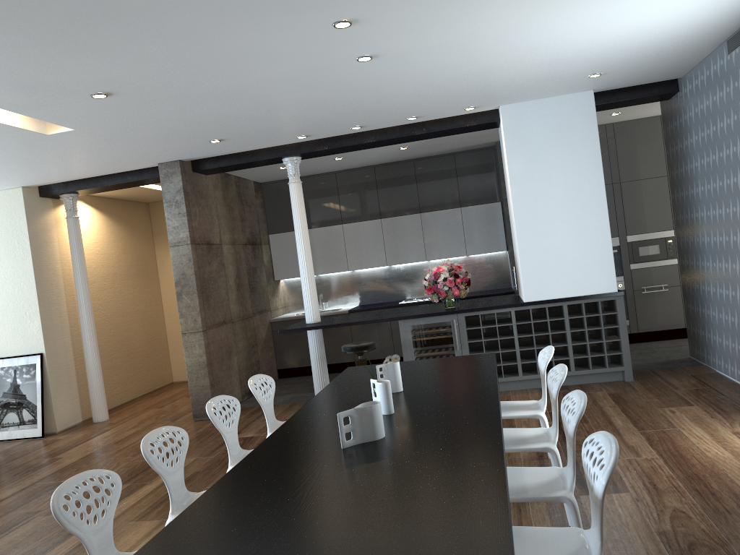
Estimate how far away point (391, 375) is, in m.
3.998
